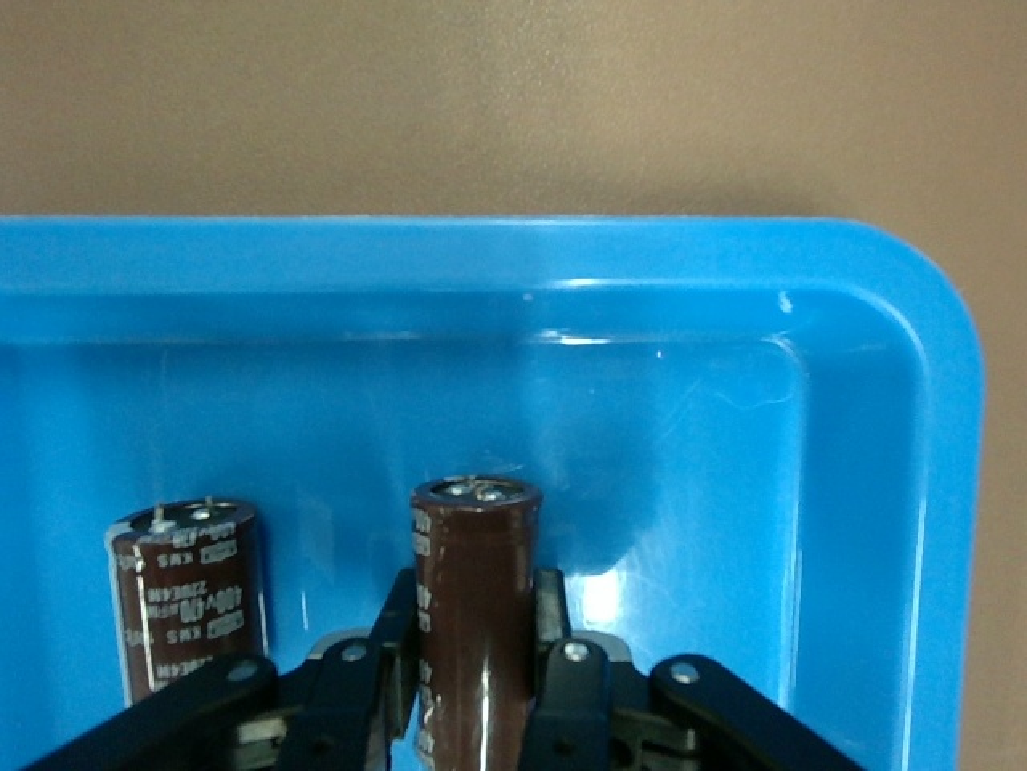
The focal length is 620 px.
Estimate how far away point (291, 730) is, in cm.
8.9
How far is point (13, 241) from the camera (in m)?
0.114
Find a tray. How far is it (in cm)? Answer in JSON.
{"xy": [735, 402], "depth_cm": 15.7}
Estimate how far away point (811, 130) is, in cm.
15.2
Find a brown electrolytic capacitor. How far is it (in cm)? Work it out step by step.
Position in the image: (475, 522)
Edges: (419, 624), (533, 624)
Apparent size = 533 − 419 = 114 px
Real size ≈ 2.5 cm
Depth = focal length × real size ÷ apparent size = 620 × 2.5 ÷ 114 = 13.6 cm
